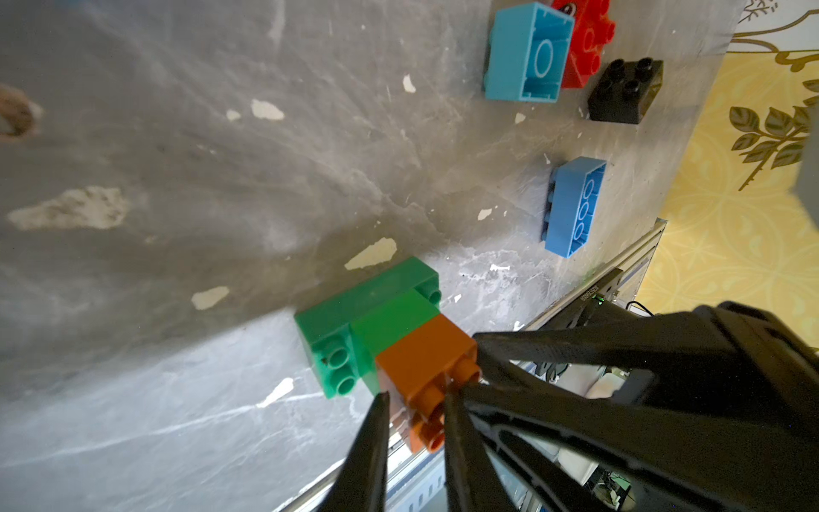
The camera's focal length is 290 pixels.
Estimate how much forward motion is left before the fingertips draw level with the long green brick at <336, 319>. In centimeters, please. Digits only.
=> 2.7
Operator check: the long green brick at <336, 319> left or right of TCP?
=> left
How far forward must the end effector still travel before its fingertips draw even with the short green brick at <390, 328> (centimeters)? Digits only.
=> 2.1
